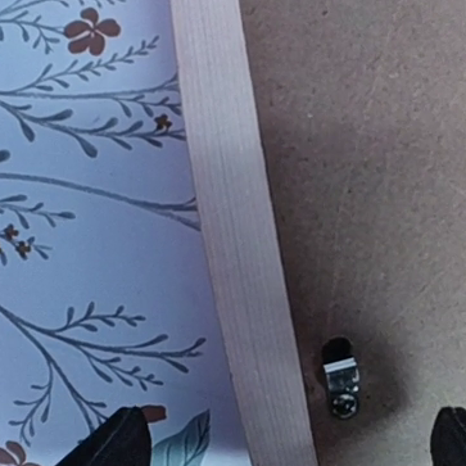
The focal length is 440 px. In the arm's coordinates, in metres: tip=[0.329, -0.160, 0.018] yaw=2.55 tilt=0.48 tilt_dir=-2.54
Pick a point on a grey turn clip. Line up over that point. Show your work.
Grey turn clip: pixel (340, 369)
Spot straight below the gripper: (291, 433)
Offset right in the picture: about 0.015 m
Offset up in the picture: about 0.012 m
Picture right, in the arm's axes = (cos(yaw), sin(yaw)) = (cos(2.55), sin(2.55)) = (-0.830, 0.558)
Picture up, in the arm's axes = (-sin(yaw), cos(yaw)) = (-0.558, -0.830)
Move = offset right * picture right + offset up * picture up = 0.015 * (-0.830, 0.558) + 0.012 * (-0.558, -0.830) = (-0.019, -0.002) m
Target = tip + move = (0.329, -0.160) + (-0.019, -0.002) = (0.310, -0.162) m
Length of the move = sqrt((-0.019)^2 + (-0.002)^2) = 0.019 m
Lined up before moving (within 0.02 m)? 0.019 < 0.02, so yes
